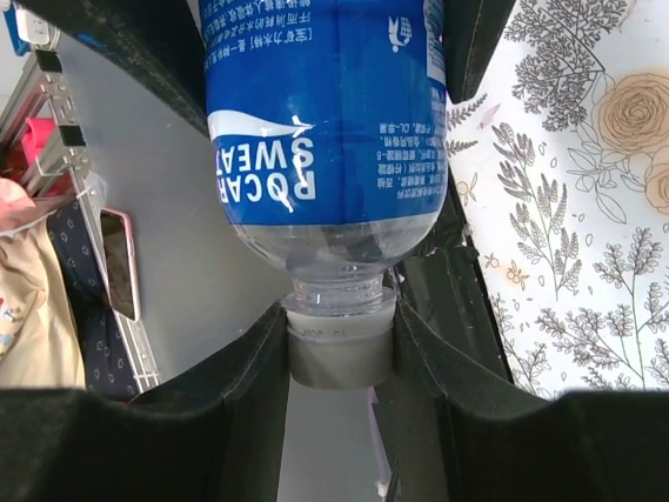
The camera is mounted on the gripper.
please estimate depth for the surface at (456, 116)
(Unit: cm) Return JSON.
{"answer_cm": 29.0}
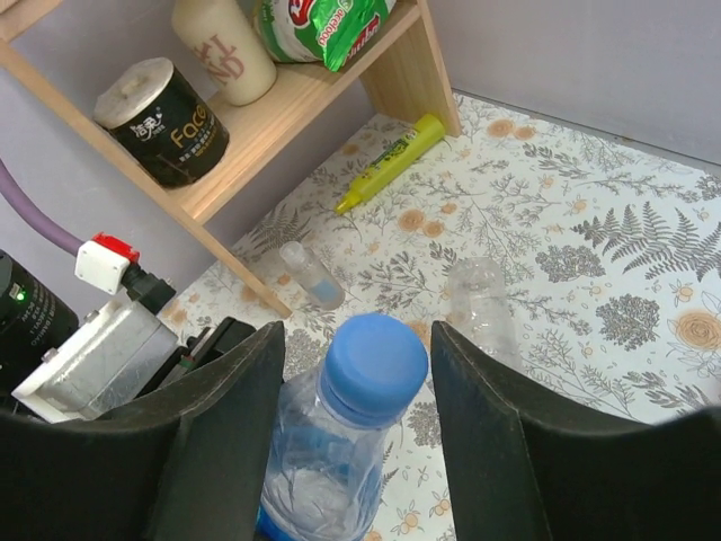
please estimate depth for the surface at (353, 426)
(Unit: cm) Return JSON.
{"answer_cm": 15.2}
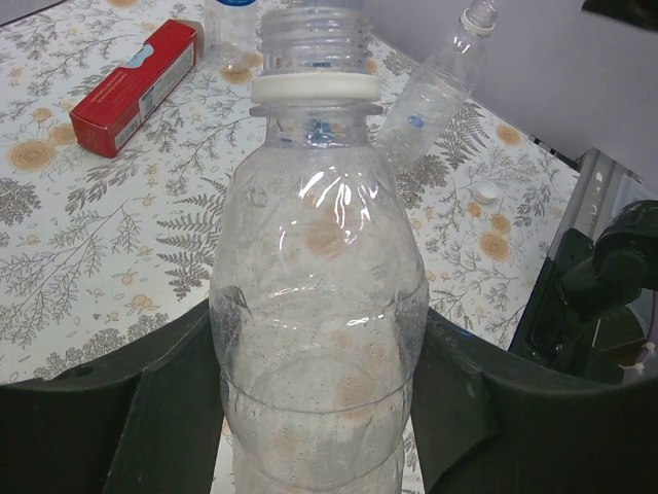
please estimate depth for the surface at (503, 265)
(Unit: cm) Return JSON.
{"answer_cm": 48.9}
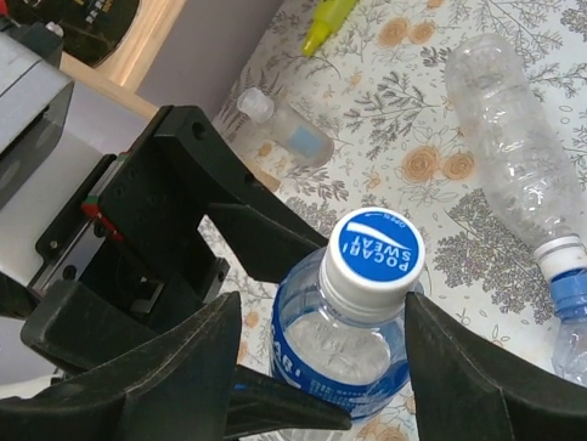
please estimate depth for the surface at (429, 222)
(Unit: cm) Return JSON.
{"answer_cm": 42.8}
